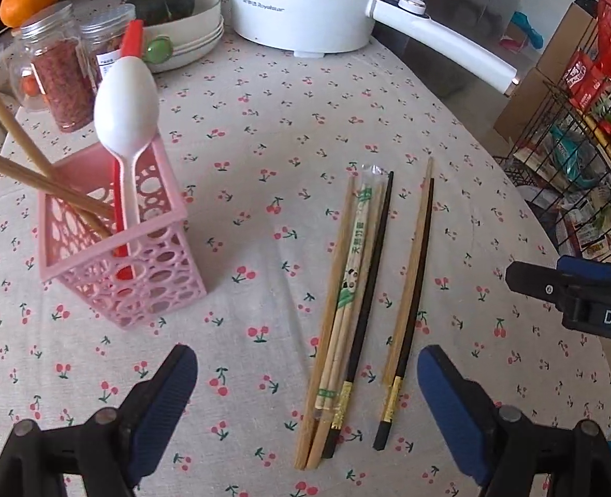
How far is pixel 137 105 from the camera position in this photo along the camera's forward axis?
126 mm

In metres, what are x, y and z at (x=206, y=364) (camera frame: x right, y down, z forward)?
(-0.064, 0.074, 0.190)

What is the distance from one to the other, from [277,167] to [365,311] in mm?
148

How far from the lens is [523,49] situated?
5.319ft

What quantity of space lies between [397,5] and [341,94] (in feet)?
0.500

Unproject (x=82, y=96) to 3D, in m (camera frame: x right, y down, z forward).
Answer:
(-0.238, -0.167, 0.251)

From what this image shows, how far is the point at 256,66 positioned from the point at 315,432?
40.0 cm

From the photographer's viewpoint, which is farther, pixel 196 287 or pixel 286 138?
pixel 286 138

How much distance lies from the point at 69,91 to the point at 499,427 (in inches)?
15.82

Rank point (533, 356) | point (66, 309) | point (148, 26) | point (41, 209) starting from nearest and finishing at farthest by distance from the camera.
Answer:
point (41, 209), point (66, 309), point (533, 356), point (148, 26)

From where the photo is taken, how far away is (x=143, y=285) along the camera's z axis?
0.523ft

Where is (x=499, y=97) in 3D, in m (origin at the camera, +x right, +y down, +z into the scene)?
(0.832, -0.662, 1.074)

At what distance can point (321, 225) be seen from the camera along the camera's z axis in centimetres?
25.4

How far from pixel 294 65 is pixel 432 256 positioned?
0.299 m

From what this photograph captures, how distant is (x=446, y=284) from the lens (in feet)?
0.792

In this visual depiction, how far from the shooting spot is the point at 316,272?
0.233m

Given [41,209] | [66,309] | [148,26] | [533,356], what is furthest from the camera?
[148,26]

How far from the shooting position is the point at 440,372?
9.1cm

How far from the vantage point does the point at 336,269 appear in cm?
23.2

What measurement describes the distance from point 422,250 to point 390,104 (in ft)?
0.681

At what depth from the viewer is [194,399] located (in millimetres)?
177

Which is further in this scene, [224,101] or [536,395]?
[224,101]

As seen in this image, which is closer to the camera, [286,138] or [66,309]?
[66,309]
